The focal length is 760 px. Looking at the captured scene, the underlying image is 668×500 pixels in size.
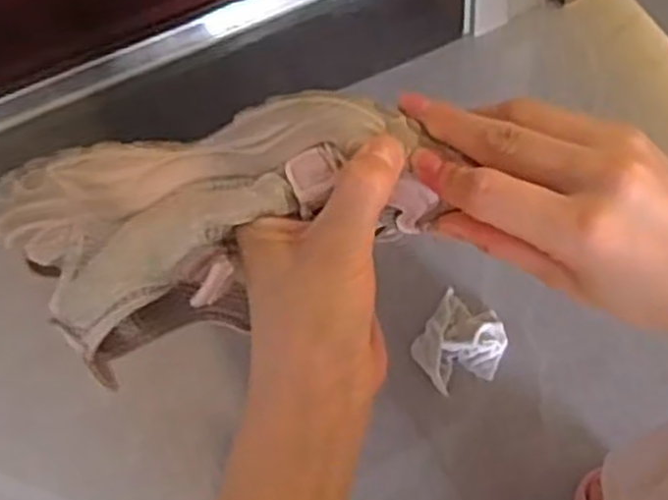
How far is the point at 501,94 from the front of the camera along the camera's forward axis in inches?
49.75

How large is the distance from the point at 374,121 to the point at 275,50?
1041 mm

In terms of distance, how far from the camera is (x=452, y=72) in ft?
4.091

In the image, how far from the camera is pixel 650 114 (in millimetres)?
1171

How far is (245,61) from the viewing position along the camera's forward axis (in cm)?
131.0

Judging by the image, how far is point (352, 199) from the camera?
0.301 meters

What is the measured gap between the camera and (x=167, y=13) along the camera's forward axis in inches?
47.62

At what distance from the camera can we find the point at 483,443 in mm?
895

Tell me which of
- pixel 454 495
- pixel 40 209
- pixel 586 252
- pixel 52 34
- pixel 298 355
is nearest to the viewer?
pixel 586 252

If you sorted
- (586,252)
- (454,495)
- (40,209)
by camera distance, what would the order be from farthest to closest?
(454,495) > (40,209) > (586,252)

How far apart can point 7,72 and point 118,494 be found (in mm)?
603

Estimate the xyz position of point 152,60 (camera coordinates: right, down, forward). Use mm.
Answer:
(-263, -279, 1253)

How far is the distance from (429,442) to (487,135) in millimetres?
667

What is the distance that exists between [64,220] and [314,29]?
3.415ft

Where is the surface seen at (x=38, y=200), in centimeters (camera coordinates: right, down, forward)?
(-12.2, -1.9, 35.1)

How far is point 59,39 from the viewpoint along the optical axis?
1166 mm

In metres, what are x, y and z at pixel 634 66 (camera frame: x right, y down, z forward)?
(0.471, -0.288, 1.173)

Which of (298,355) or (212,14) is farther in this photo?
(212,14)

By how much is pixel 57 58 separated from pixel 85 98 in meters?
0.077

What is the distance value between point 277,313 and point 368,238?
0.048 m

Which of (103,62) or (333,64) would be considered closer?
(103,62)

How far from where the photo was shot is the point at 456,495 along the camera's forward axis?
87.0cm
